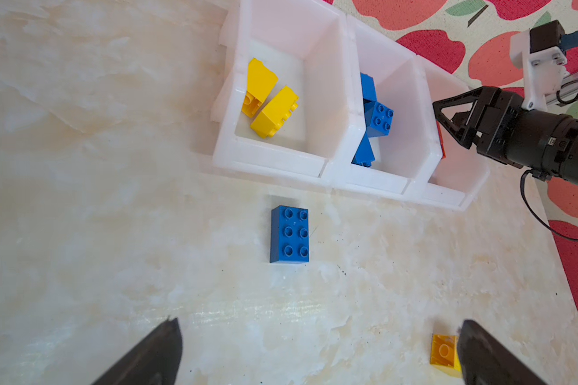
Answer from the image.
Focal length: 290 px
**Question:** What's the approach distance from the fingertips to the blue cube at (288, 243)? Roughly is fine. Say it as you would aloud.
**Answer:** Fifteen centimetres.

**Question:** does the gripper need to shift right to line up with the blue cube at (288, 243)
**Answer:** No.

